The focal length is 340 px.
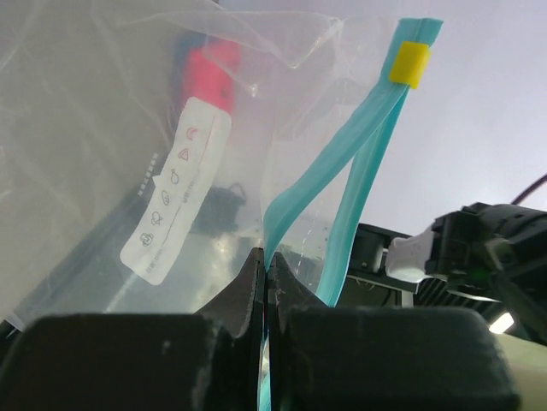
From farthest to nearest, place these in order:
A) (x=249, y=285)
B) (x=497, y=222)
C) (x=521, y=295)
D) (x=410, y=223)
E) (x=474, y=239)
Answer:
1. (x=410, y=223)
2. (x=474, y=239)
3. (x=497, y=222)
4. (x=521, y=295)
5. (x=249, y=285)

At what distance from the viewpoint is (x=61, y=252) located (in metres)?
0.397

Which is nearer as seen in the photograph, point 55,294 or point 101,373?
point 101,373

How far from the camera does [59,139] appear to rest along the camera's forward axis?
1.138 feet

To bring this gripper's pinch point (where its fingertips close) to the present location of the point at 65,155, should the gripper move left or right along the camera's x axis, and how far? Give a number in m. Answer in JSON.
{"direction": "left", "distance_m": 0.222}

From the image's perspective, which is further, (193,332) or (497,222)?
(497,222)

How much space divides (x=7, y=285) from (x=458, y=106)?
2.572 ft

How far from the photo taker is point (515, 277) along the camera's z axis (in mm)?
175

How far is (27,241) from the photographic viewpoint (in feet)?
1.123

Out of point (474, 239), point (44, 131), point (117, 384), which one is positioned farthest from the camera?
point (44, 131)

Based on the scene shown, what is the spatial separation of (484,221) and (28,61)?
0.416m

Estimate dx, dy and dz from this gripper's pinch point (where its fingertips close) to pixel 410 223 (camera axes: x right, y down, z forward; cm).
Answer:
(37.1, 2.6, 75.2)

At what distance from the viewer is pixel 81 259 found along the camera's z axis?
1.428ft

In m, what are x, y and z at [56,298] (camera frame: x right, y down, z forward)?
(-0.268, 0.112, 0.409)

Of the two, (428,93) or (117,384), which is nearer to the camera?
(117,384)

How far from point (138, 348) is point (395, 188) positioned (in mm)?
876

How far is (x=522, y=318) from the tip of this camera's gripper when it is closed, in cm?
13.8

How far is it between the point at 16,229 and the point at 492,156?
84.1cm

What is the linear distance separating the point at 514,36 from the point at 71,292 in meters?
0.811

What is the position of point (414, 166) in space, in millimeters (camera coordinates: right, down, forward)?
(333, -96, 791)

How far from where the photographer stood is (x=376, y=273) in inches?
21.67

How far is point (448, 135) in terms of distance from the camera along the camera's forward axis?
28.44 inches

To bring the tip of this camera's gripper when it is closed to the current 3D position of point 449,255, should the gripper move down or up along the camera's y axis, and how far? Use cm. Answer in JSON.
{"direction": "down", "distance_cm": 2.9}

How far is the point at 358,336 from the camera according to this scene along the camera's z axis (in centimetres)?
3.2

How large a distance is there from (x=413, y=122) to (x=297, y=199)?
690 millimetres

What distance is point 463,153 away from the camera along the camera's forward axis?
73.9 cm

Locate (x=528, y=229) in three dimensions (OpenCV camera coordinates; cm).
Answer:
(15.8, 1.3, 20.6)
